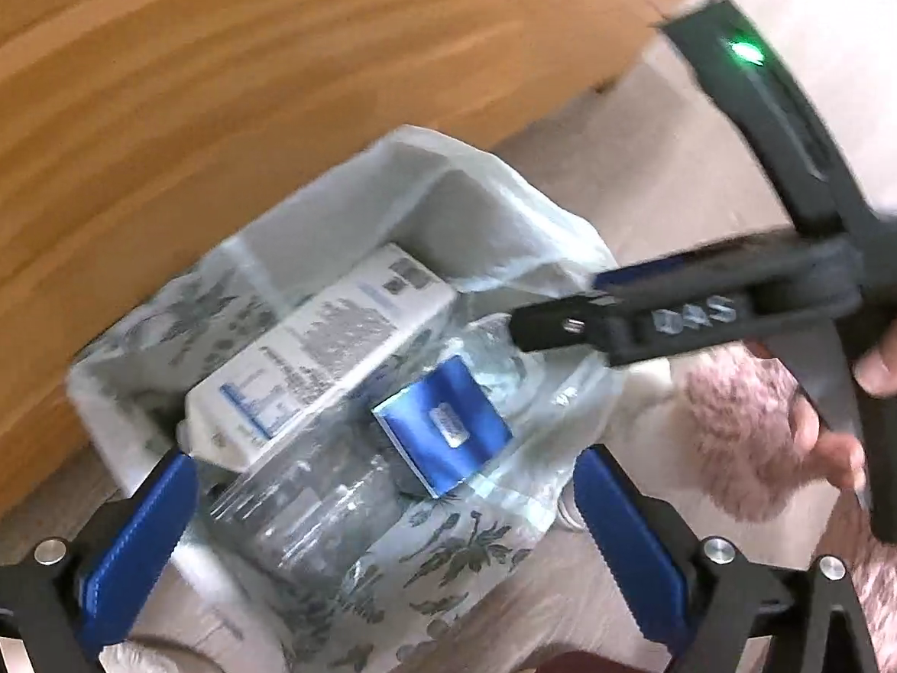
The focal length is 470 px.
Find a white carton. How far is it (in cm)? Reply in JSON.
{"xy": [349, 329], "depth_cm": 32.1}
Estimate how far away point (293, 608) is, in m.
0.259
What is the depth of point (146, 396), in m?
0.247
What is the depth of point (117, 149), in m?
0.122
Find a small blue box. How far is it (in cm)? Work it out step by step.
Location: (442, 423)
Opposite edges: (414, 382), (476, 471)
Size in the image = sqrt((476 - 414)^2 + (471 - 382)^2) = 108 px
Physical size ≈ 6.1 cm
Depth = focal length * physical size / size in the image = 470 * 6.1 / 108 = 26.5 cm
